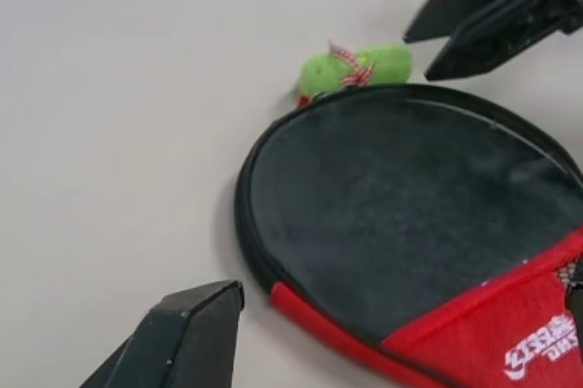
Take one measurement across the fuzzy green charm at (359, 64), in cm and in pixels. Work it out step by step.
Actual size ≈ 7.1 cm
Edge pixels: (300, 76), (410, 55)
Size in the image = √((410 − 300)² + (76 − 55)²) = 112 px
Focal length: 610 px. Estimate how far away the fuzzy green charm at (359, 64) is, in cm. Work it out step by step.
Distance from the camera = focal length × actual size ÷ size in the image = 610 × 7.1 ÷ 112 = 38.7 cm
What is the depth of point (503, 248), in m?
0.281
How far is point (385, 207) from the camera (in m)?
0.297
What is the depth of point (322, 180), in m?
0.306
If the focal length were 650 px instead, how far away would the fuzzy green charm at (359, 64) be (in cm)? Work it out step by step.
Distance from the camera = focal length × actual size ÷ size in the image = 650 × 7.1 ÷ 112 = 41.2 cm
